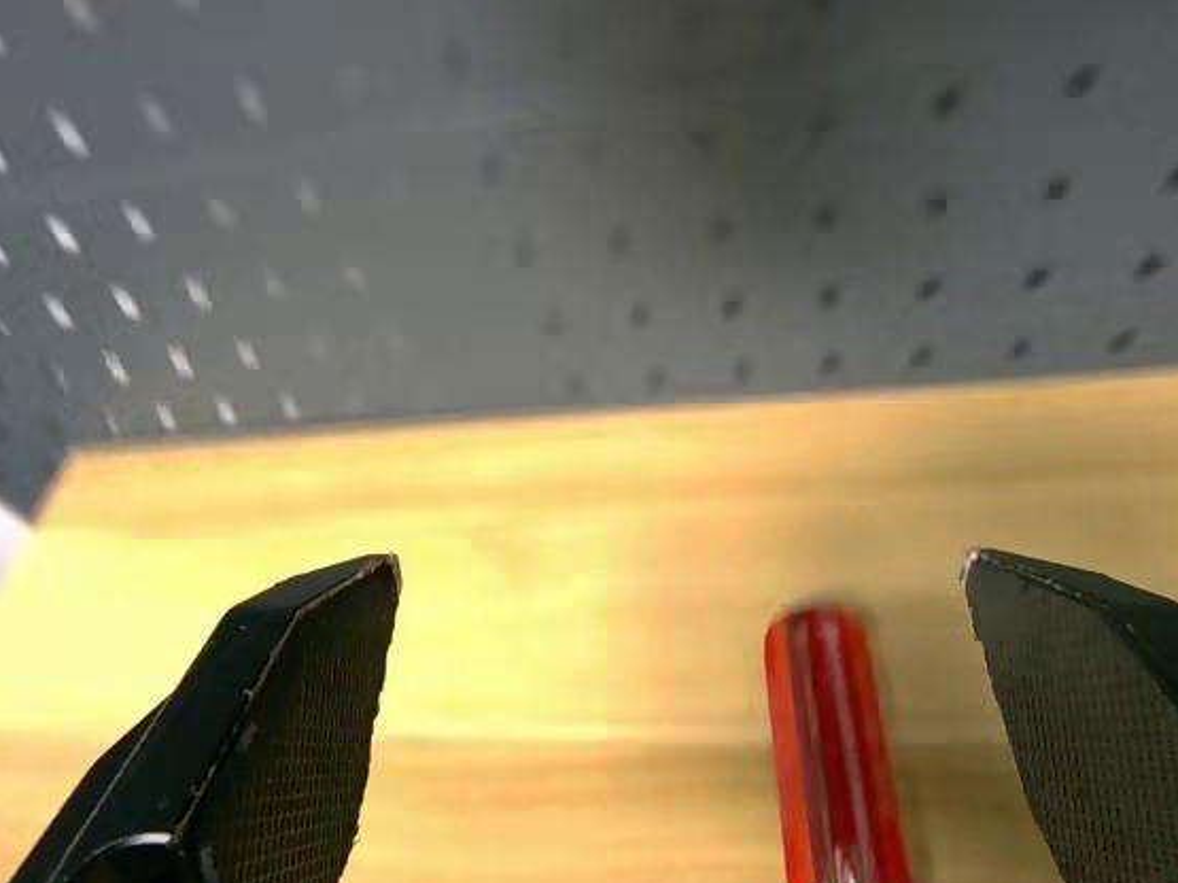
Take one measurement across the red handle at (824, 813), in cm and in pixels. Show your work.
True size ≈ 2.5 cm
Endpoints: (781, 819), (899, 805)
Apparent size = √((899 - 781)² + (819 - 805)²) = 119 px
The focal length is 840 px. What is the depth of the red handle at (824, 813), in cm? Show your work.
Depth = focal length · true size / apparent size = 840 · 2.5 / 119 = 17.6 cm
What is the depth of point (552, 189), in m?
0.21
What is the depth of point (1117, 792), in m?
0.07
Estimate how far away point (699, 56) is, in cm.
17.8
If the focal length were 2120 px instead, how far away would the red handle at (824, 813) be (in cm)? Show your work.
Depth = focal length · true size / apparent size = 2120 · 2.5 / 119 = 44.5 cm
